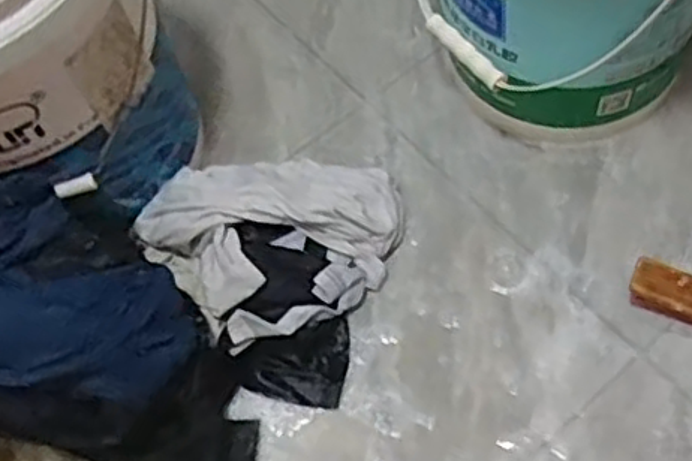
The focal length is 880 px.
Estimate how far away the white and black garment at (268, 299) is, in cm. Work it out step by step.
Endpoints: (134, 229), (404, 229)
True size: about 25.6 cm
Size in the image = 404 - 134 = 270 px
Distance from the camera = focal length * true size / size in the image = 880 * 25.6 / 270 = 83.4 cm
